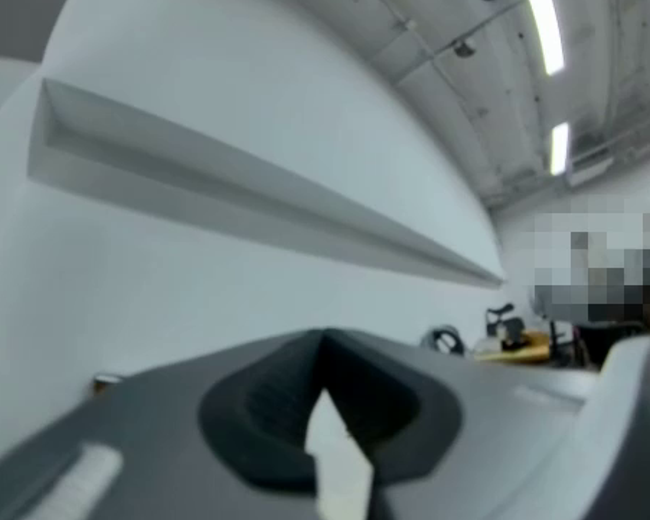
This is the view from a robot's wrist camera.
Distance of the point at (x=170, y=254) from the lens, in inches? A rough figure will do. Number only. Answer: 17
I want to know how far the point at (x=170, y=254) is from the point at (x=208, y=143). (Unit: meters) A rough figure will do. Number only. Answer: 0.26
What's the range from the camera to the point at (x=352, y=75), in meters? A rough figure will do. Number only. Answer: 0.98
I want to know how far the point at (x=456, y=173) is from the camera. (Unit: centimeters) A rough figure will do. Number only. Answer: 219
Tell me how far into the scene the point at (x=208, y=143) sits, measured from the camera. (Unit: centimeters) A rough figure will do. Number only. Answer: 39
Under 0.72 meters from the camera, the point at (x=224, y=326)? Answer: Yes
